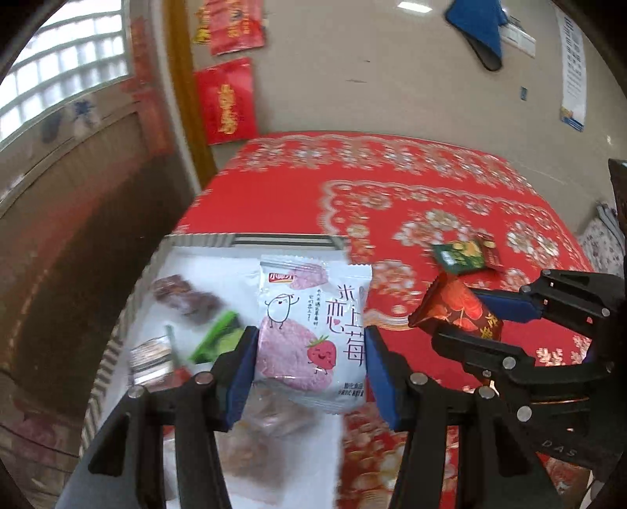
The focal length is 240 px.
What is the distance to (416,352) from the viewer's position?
7.79 inches

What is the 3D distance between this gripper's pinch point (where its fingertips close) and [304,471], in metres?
0.118

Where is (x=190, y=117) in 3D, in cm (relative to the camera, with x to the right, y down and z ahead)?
(-34.8, -44.4, 53.4)

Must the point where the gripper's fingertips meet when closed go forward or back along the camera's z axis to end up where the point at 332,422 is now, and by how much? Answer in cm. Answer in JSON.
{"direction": "forward", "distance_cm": 3.1}

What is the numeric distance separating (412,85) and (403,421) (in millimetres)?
741

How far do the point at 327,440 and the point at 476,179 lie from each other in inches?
22.40

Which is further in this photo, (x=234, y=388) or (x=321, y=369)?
(x=321, y=369)

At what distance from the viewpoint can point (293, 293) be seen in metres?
0.121

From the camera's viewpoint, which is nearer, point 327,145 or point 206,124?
point 327,145

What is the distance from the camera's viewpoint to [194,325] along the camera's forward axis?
8.73 inches

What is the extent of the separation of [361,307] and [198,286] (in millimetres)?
203

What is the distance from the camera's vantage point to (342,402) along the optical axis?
0.333ft

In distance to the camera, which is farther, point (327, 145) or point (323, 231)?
point (327, 145)

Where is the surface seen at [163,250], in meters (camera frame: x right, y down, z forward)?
(-0.182, -0.024, 0.261)

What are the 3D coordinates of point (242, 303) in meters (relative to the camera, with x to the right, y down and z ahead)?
(-0.069, 0.035, 0.238)

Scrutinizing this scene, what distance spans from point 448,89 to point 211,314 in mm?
783

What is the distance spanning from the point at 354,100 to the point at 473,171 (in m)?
0.371

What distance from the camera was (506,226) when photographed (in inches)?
12.47

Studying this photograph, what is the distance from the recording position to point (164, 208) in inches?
22.35

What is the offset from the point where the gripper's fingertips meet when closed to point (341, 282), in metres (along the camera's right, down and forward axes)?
(0.017, -0.028, 0.000)

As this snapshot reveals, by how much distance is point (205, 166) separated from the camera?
67.3 cm

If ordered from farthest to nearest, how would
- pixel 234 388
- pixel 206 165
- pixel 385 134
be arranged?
pixel 206 165
pixel 385 134
pixel 234 388

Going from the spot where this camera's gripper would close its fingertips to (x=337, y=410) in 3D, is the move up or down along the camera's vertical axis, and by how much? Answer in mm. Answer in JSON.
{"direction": "down", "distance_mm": 36}

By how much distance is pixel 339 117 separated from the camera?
58.0 cm

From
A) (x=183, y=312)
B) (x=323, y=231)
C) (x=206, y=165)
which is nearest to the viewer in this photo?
(x=183, y=312)

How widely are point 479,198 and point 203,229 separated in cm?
49.5

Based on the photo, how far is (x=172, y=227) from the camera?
2.018 feet
